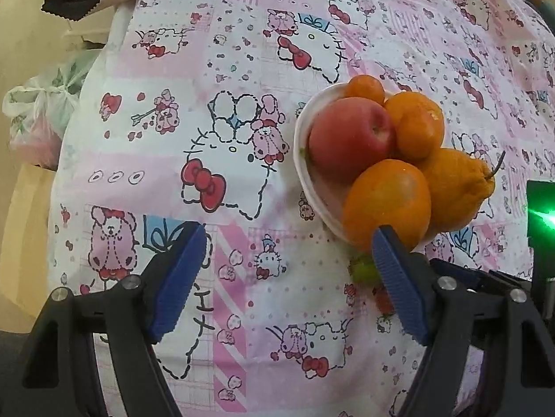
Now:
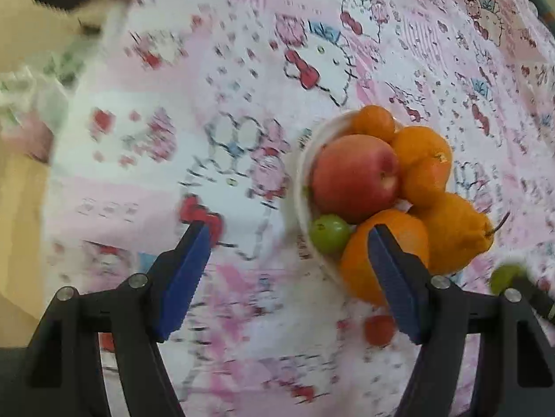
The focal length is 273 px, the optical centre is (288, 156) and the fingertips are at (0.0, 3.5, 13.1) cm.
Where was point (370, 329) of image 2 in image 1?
[383, 294]
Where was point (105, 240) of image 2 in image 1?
[112, 203]
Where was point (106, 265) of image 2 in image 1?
[112, 229]
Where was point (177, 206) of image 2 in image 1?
[181, 170]
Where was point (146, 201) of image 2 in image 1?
[152, 167]
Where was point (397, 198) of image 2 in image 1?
[393, 151]
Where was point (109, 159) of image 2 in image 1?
[117, 135]
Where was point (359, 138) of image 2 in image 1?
[350, 100]
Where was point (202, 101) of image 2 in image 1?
[203, 83]
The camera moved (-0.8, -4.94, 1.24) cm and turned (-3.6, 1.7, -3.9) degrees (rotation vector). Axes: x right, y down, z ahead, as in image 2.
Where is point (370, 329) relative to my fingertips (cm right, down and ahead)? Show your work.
Same point in image 1: (383, 294)
Lens distortion: too large to triangulate
Depth by eye ≈ 21.8 cm
Right of the camera ≈ 8.1 cm
Down from the camera ≈ 16.9 cm
Offset = (right, down, depth) - fingertips = (8.1, 16.9, 21.8) - (0.0, 3.5, 13.1) = (8.1, 13.4, 8.7) cm
Between the fingers? no
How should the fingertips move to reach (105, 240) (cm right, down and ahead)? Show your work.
Same point in image 1: (112, 203)
Lens distortion: too large to triangulate
Depth by eye ≈ 17.5 cm
Right of the camera ≈ -14.7 cm
Down from the camera ≈ 6.8 cm
Offset = (right, down, depth) - fingertips = (-14.7, 6.8, 17.5) - (0.0, 3.5, 13.1) = (-14.7, 3.3, 4.4) cm
Between the fingers? no
